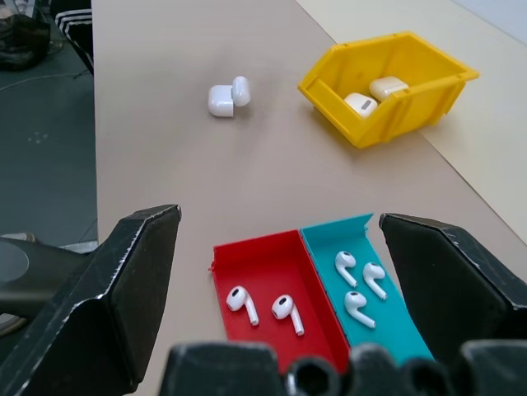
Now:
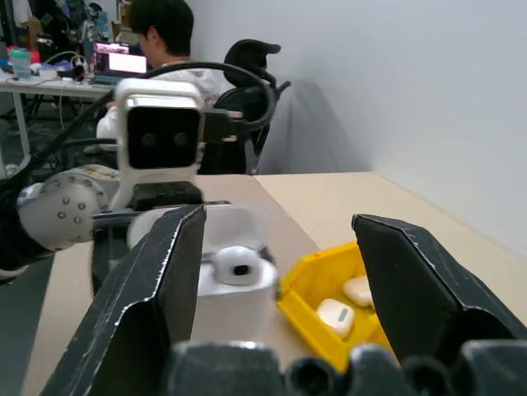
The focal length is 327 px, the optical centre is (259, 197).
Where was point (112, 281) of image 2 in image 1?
on the gripper
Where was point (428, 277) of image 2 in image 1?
on the gripper
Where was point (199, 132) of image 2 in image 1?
out of view
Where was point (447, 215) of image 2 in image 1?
[502, 26]
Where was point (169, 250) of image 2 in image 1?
on the gripper
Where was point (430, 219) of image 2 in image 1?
[479, 30]
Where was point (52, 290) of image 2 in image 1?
[98, 89]
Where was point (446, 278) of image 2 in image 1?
on the gripper
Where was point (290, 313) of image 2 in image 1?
[316, 100]
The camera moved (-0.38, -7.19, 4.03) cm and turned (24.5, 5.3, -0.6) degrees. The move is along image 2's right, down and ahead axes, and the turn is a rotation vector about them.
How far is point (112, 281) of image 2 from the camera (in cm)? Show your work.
In image 1: it moves with the camera, so can't triangulate
Depth ≈ 6.2 cm
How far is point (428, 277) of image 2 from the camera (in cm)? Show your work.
In image 1: it moves with the camera, so can't triangulate
Depth ≈ 6.5 cm
